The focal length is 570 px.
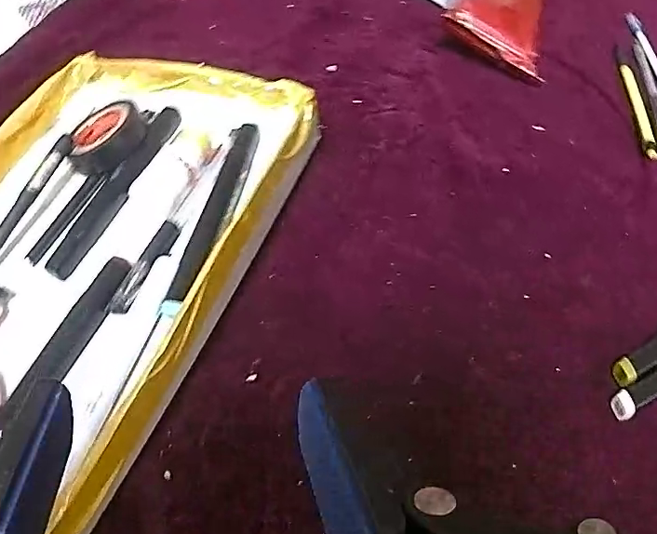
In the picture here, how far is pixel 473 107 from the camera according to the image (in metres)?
0.386

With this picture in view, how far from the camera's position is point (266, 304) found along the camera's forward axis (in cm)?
30.1

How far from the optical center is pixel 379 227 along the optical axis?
1.078 ft

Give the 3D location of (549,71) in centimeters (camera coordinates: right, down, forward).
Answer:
(18.1, -14.7, 41.0)

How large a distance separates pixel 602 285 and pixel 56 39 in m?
0.505

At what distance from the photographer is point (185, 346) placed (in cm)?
25.1

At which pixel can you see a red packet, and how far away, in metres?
(495,4), 0.412 metres

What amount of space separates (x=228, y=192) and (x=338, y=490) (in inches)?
10.07

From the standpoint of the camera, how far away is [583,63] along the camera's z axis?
0.415 m

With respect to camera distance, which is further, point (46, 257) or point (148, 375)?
point (46, 257)

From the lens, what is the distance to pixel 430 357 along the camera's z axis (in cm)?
28.1

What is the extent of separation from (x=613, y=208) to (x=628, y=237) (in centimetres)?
2.2

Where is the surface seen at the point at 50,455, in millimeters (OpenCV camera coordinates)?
(-46, 33, 86)

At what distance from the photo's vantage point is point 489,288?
0.302 meters

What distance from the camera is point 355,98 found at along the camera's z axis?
395 mm

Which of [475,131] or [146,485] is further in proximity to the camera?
[475,131]

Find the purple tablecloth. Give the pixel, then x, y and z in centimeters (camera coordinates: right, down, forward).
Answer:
(445,210), at (7.0, -3.2, 33.4)

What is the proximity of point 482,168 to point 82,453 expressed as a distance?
0.281 meters
